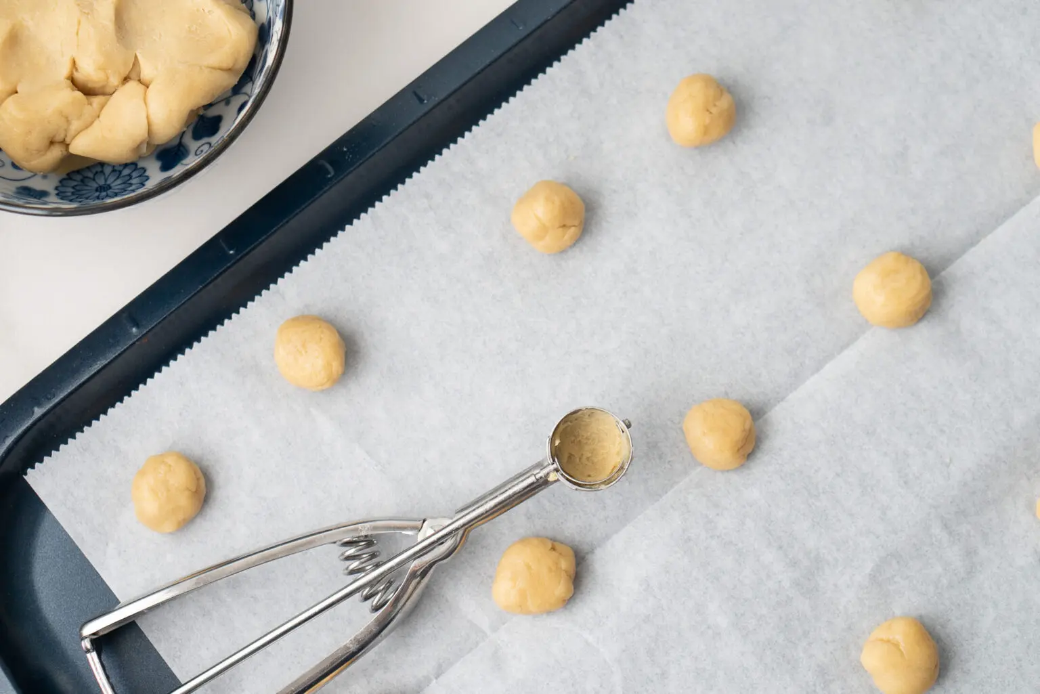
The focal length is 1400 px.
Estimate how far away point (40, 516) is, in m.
0.486
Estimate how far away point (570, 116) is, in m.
0.495
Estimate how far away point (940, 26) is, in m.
0.496
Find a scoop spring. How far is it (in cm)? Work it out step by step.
Pixel: (365, 564)
Edges: (351, 538), (385, 606)
Size in the image = √((385 - 351)² + (606 - 538)²) = 76 px
Physical size ≈ 2.5 cm
Distance from the camera = focal length · physical size / size in the image = 1400 · 2.5 / 76 = 46.1 cm
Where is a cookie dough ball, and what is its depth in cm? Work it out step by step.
Pixel: (533, 577)
Edges: (495, 601), (573, 552)
Size in the image = √((573 - 495)² + (601 - 552)²) = 92 px
Physical size ≈ 3.1 cm
Distance from the camera = focal length · physical size / size in the image = 1400 · 3.1 / 92 = 47.2 cm
